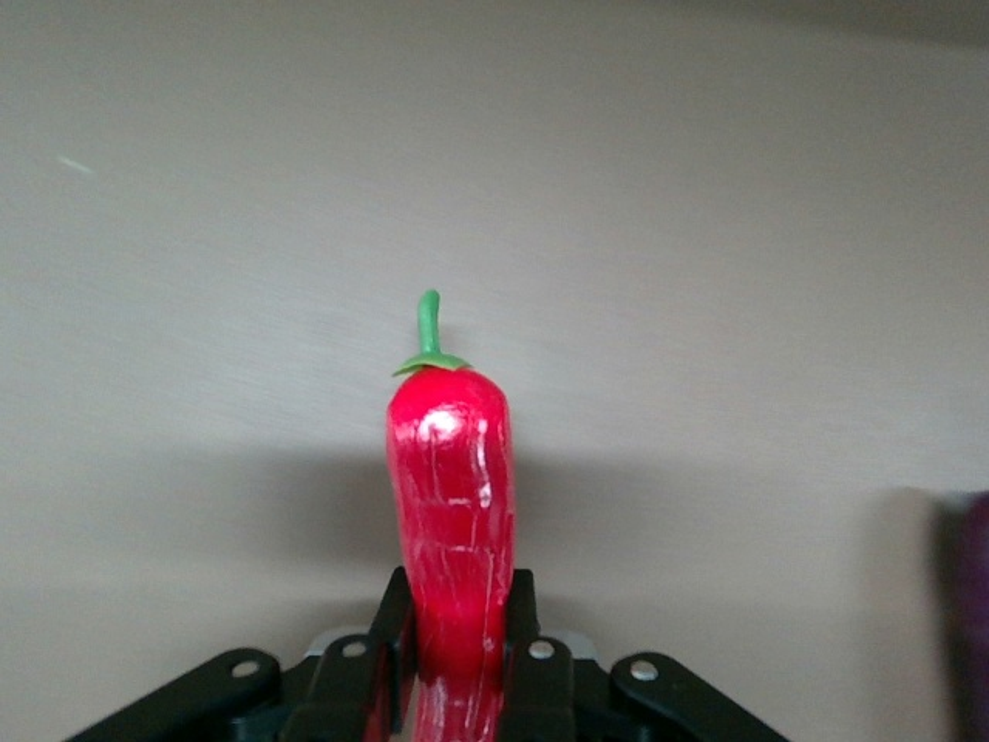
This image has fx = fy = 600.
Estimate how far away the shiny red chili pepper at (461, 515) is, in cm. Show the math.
Physical size: about 2.5 cm
Edges: (399, 520), (513, 512)
Size in pixels = sqrt((513 - 399)^2 + (520 - 512)^2) = 114 px
Depth = focal length * physical size / size in pixels = 600 * 2.5 / 114 = 13.2 cm
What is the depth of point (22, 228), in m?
0.172
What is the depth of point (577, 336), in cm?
18.6
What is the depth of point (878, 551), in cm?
18.9
